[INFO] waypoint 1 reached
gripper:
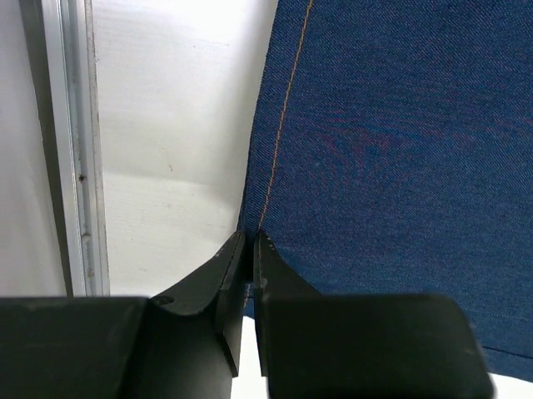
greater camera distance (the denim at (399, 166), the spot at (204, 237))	the spot at (204, 237)
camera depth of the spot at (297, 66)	5.8 inches
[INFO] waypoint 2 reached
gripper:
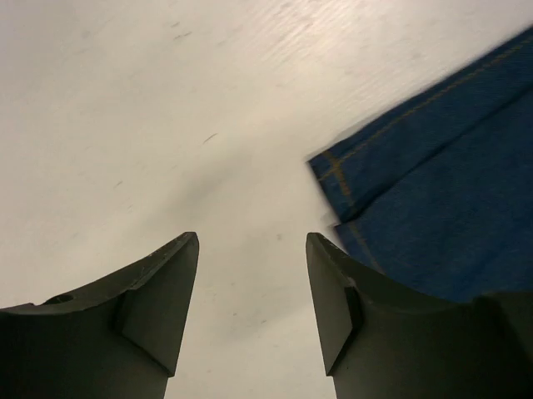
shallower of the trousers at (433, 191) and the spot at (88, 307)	the spot at (88, 307)
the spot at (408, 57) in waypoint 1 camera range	5.6 inches
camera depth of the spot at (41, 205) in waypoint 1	8.9 inches
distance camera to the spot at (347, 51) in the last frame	7.9 inches
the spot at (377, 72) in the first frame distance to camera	5.8 inches
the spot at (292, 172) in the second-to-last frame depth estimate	6.6 inches
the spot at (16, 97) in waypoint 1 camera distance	7.4 inches
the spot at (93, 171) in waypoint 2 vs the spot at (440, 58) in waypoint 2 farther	the spot at (93, 171) in waypoint 2
